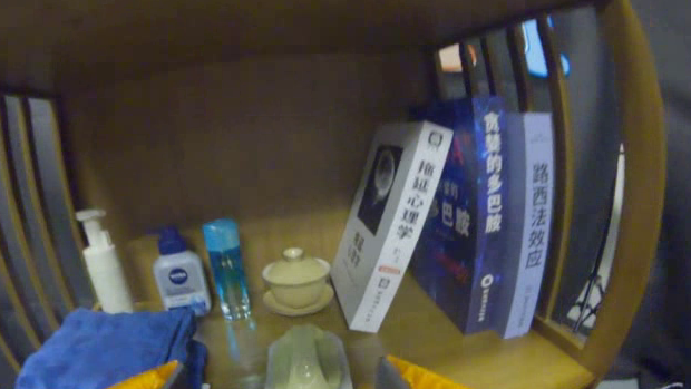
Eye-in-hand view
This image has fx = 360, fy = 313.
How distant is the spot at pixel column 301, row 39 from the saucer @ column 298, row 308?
36.8 centimetres.

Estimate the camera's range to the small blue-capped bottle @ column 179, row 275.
40.1 centimetres.

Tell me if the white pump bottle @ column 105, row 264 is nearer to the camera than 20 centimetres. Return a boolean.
False

